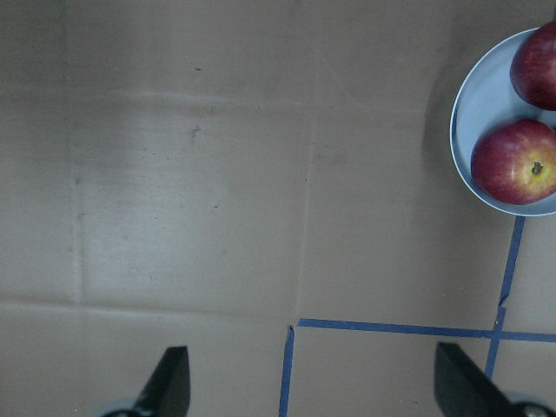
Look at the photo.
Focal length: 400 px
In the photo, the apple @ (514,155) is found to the right of the gripper.
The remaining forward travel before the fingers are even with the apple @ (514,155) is 20.4 centimeters.
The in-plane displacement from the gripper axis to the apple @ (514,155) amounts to 19.2 centimeters right and 8.5 centimeters up.
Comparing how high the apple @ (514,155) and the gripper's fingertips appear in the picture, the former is higher.
